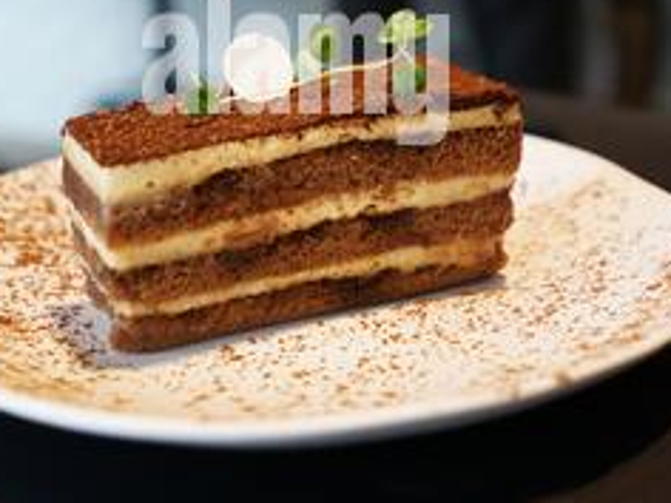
Q: How much does the layered cake at [285, 206] measure along its longest side in m?
A: Physically, the layered cake at [285, 206] is about 0.110m in length.
